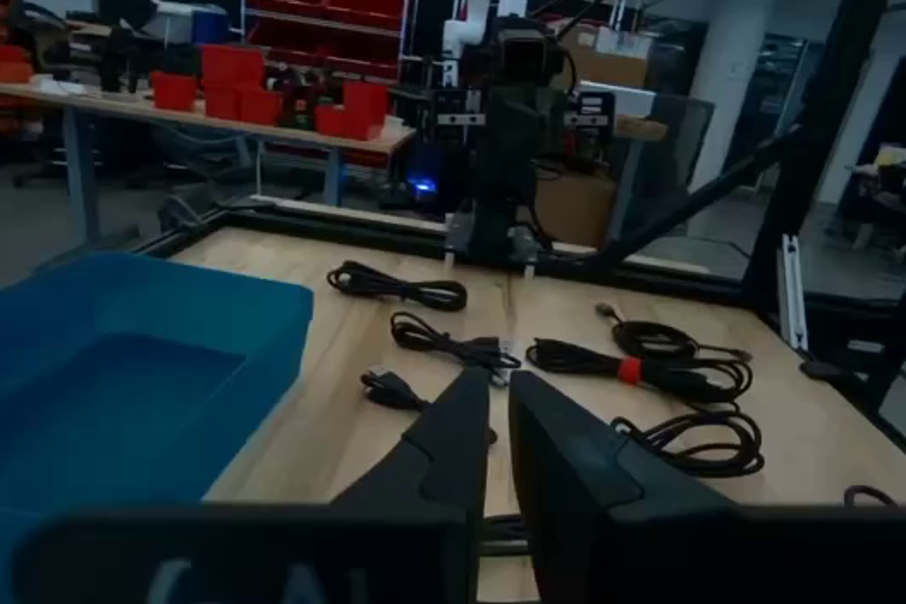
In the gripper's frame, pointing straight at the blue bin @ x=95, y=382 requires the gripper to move down.
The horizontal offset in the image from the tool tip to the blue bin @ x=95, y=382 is 27 centimeters to the left.
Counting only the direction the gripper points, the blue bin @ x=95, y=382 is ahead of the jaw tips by 26 centimeters.
